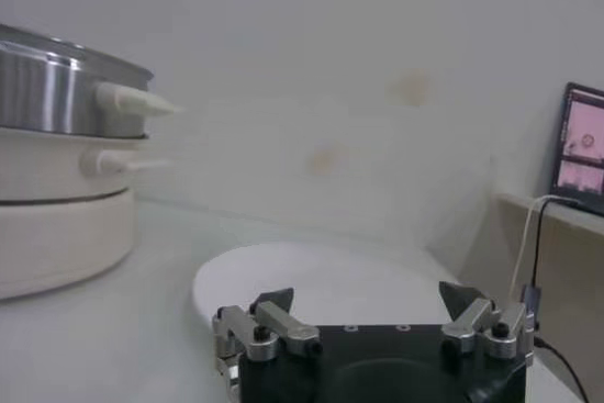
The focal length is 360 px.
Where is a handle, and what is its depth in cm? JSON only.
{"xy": [121, 99], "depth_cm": 32.8}
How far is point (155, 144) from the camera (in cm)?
70.1
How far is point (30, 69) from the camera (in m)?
0.276
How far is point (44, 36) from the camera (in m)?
0.279
